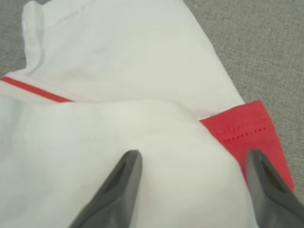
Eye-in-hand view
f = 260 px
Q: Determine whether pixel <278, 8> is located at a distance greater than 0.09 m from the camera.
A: yes
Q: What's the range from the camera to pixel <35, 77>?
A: 16.4 cm
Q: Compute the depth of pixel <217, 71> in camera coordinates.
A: 16.3 cm
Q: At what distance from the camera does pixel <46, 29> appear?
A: 17.5 cm
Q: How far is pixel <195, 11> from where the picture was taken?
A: 19.6 cm
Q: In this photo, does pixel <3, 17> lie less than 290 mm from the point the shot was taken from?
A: yes
